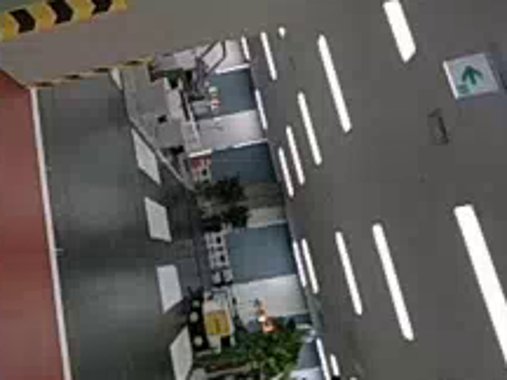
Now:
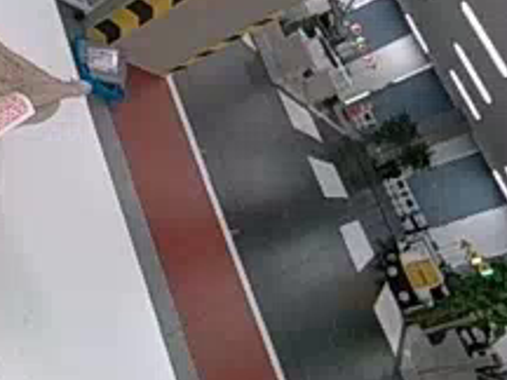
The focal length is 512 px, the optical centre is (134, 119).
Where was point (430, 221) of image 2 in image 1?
[235, 278]
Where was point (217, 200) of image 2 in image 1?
[51, 218]
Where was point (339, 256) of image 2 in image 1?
[150, 294]
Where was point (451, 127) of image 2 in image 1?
[270, 197]
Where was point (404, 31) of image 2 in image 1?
[252, 105]
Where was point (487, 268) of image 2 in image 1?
[268, 325]
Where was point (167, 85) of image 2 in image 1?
[30, 98]
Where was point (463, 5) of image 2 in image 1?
[300, 95]
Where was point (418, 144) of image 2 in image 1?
[241, 206]
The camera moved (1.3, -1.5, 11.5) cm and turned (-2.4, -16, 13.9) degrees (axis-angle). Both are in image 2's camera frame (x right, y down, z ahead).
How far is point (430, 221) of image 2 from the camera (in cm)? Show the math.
In image 1: (235, 278)
Lens distortion: small
Corrected for the turn = (235, 278) rotated by (2.4, 16, -13.9) degrees = (431, 221)
Shift in x = 431 - 430 = 1 px, too small to triangulate
Estimated depth ≈ 1360.0 cm
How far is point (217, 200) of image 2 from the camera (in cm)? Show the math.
In image 1: (51, 218)
Lens distortion: small
Corrected for the turn = (51, 218) rotated by (2.4, 16, -13.9) degrees = (217, 196)
Shift in y = 196 - 200 = -4 px, too small to triangulate
Estimated depth ≈ 303.2 cm
